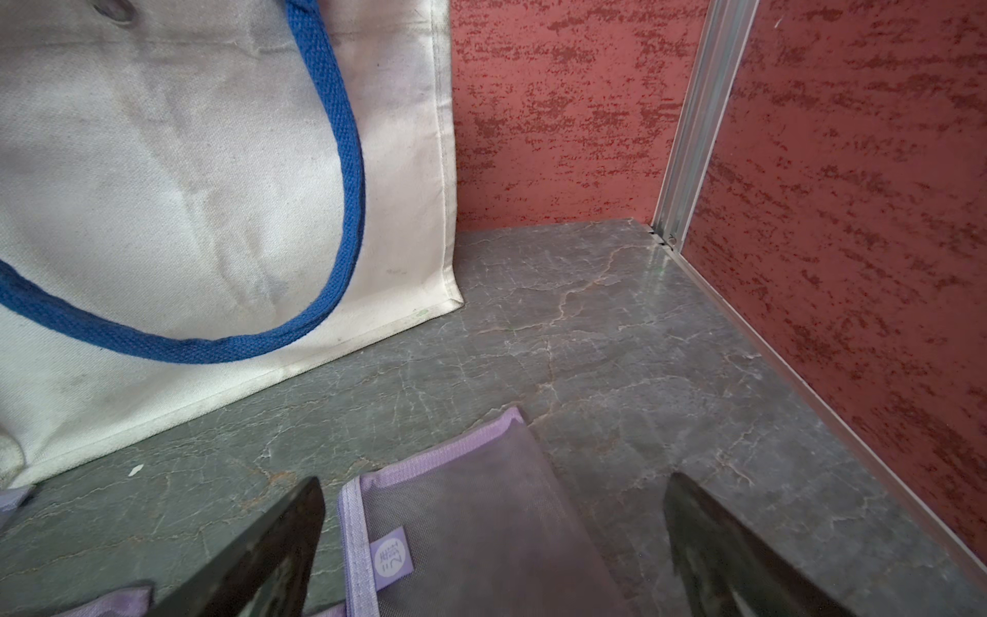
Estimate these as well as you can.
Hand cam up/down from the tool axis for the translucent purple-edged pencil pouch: down
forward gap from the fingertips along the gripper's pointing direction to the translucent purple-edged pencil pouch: 5.1 centimeters
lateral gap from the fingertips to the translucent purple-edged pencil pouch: left by 1.3 centimeters
